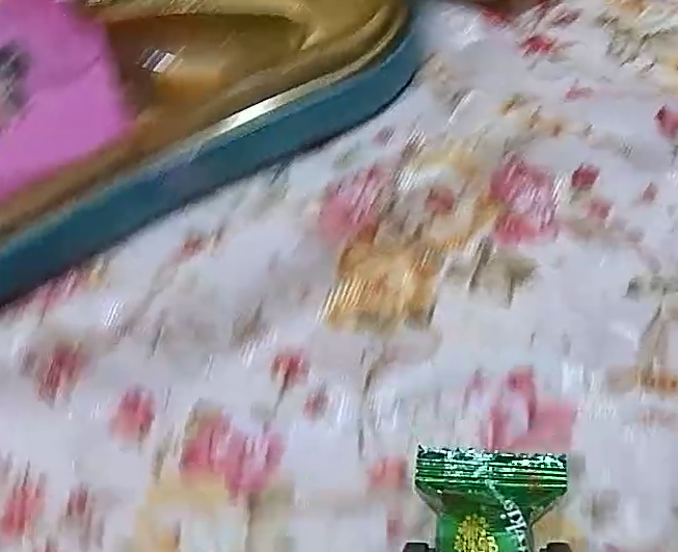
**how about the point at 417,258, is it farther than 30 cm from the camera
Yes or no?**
no

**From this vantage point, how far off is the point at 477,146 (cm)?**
21.6 cm

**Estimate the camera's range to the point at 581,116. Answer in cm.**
22.4 cm

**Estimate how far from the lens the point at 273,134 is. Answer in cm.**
22.4 cm

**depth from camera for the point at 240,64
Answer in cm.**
23.1 cm

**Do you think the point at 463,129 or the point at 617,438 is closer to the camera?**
the point at 617,438

